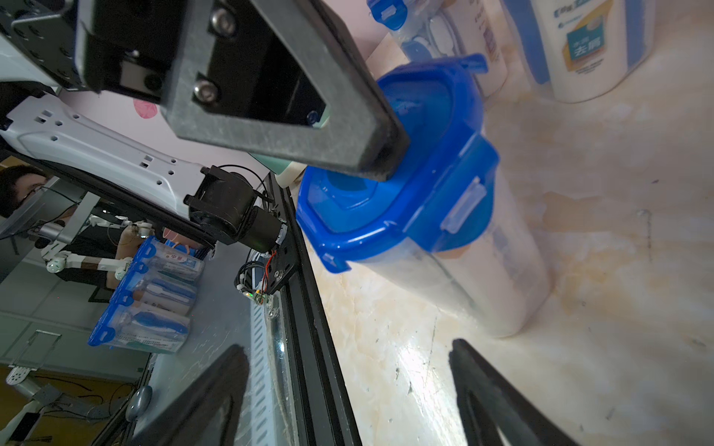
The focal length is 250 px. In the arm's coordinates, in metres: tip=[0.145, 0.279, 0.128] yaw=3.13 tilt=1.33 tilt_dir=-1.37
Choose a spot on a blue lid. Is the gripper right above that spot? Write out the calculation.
Blue lid: pixel (383, 16)
Going straight down, the gripper lands at: (473, 410)
Offset right in the image ~ 0.065 m (measured in the arm's xy plane; from this camera angle, the point appears left of the landing spot)
Offset up in the image ~ 0.233 m
Image right, in the arm's axes = (cos(yaw), sin(yaw)) = (cos(3.13), sin(3.13)) = (-1.000, 0.012)
Image up, in the arm's axes = (-sin(yaw), cos(yaw)) = (-0.012, -1.000)
Move = offset right * image right + offset up * image up = 0.065 * (-1.000, 0.012) + 0.233 * (-0.012, -1.000) = (-0.068, -0.232) m
New position = tip + move = (0.145, 0.279) + (-0.068, -0.232) = (0.077, 0.047) m
Distance to move = sqrt((-0.068)**2 + (-0.232)**2) = 0.242 m
Lined up (within 0.02 m)? 0.242 >= 0.02, so no
